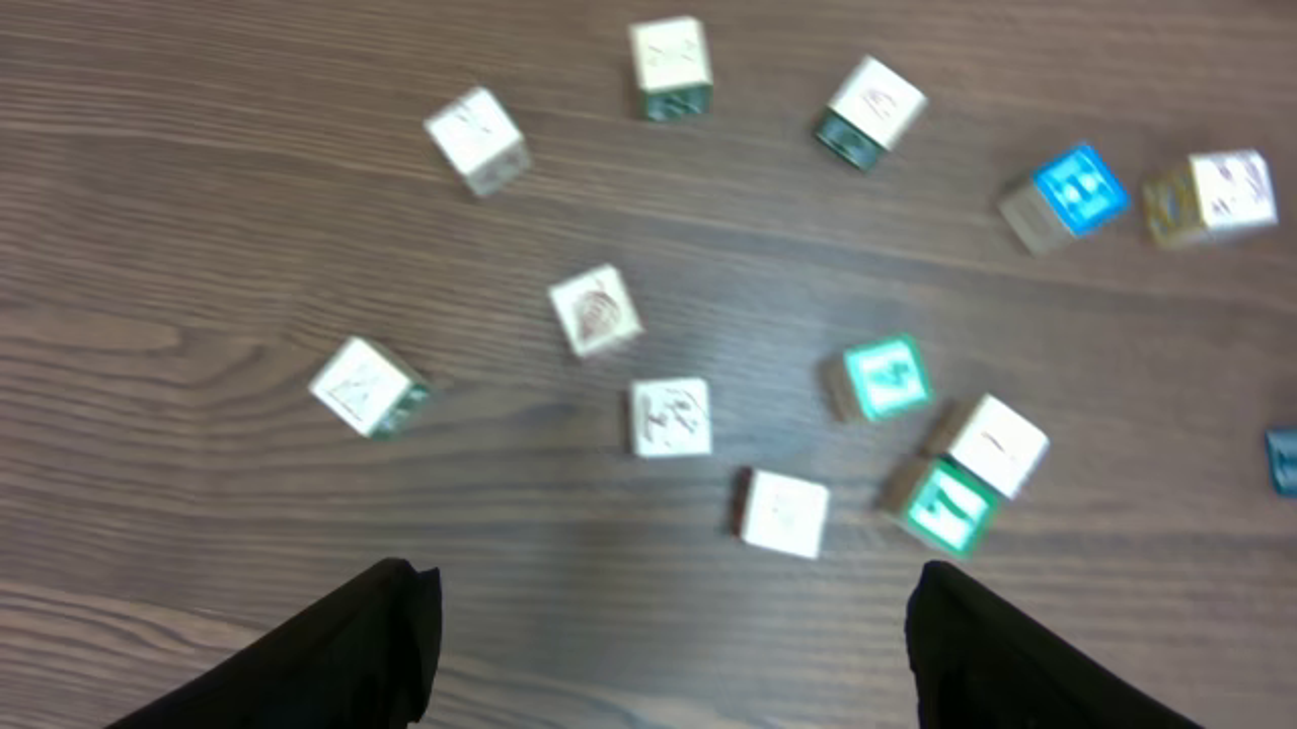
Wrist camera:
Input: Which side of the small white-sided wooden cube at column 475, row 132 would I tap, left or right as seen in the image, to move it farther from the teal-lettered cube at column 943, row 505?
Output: right
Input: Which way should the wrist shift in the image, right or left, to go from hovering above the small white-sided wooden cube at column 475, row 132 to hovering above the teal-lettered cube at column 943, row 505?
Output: right
